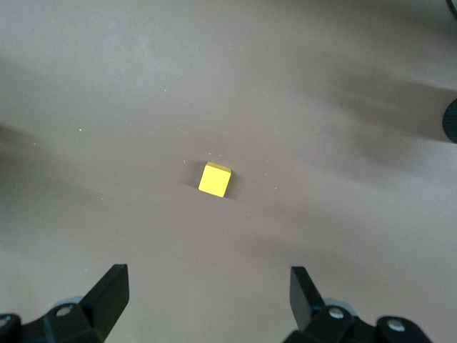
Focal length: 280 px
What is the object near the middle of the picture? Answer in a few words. A small yellow block
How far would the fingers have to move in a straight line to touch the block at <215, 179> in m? 0.353
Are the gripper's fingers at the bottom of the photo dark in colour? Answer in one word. Yes
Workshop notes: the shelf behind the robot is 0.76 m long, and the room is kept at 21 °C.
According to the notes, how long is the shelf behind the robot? The shelf behind the robot is 0.76 m long.
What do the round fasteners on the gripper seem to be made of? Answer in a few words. Shiny metal
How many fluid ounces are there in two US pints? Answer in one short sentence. There are 32 US fluid ounces in two US pints.
